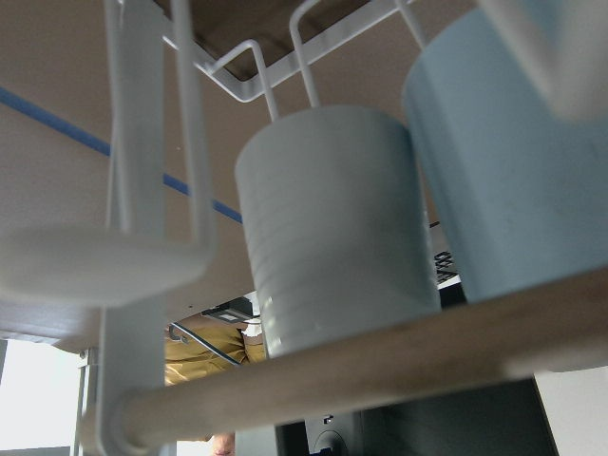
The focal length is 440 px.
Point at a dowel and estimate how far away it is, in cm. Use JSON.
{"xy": [549, 327], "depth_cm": 6.4}
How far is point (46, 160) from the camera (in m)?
0.269
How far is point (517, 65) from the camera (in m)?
0.112
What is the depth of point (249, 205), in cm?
14.5
